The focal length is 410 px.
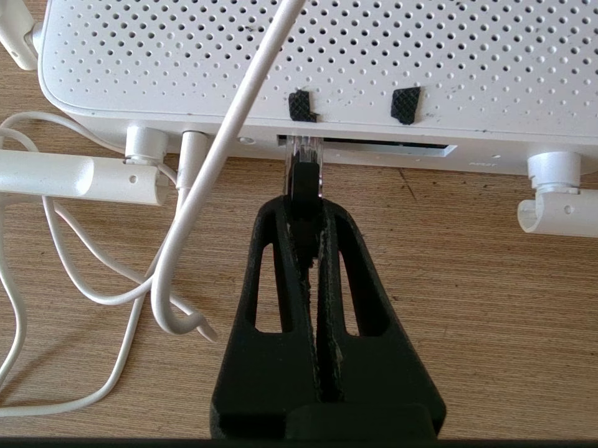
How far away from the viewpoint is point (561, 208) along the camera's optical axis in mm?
138

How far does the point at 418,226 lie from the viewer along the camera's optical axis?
159mm

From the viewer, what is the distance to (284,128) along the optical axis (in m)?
0.136

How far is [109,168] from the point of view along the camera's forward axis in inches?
5.57

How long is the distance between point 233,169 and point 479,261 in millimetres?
105

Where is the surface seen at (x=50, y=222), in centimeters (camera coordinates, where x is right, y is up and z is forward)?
(-10.4, 0.1, 16.0)

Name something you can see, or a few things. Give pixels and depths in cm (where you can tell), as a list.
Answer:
- ethernet cable [302,187]
- router [354,56]: 13.7 cm

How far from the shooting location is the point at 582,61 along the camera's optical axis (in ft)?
0.446

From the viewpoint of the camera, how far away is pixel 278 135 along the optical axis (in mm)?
145

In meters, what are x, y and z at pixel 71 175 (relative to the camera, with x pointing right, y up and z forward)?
(-0.083, 0.018, 0.142)

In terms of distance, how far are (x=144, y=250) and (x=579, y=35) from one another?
0.176 metres

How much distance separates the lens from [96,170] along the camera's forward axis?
0.141m

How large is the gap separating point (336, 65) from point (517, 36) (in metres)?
0.060

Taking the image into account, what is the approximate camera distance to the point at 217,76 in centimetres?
13.7

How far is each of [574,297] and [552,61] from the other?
8.2 centimetres
